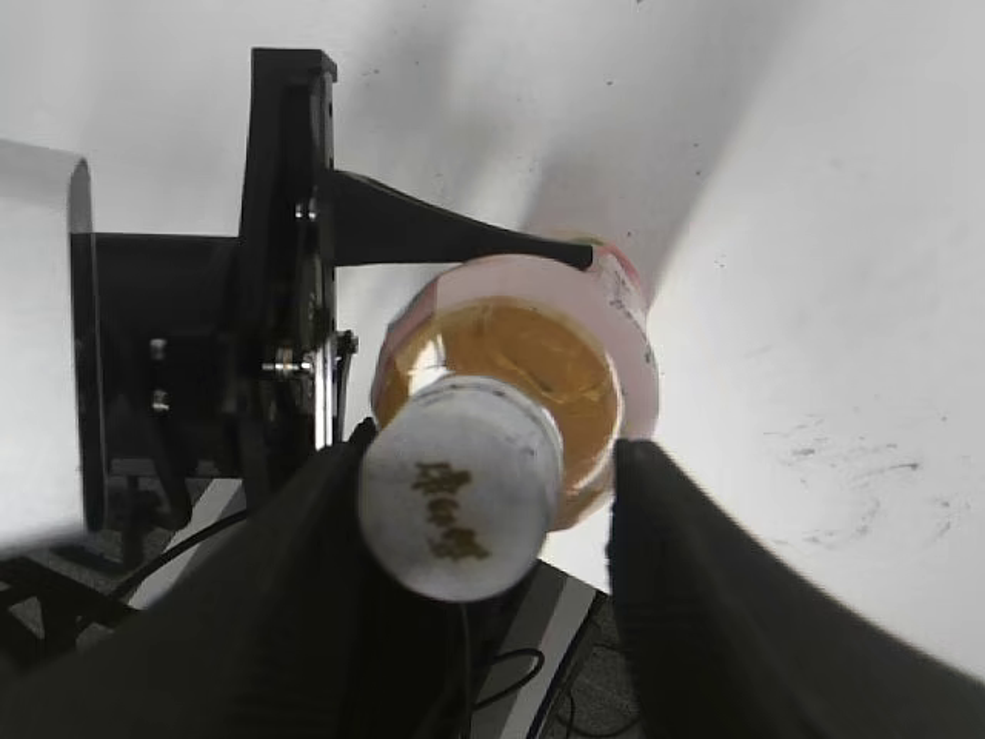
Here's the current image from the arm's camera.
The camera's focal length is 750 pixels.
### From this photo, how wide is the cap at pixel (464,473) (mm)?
Looks like 28 mm.

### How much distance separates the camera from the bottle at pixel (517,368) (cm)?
The bottle at pixel (517,368) sits about 14 cm away.

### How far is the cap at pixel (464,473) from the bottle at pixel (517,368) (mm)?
Just about 40 mm.

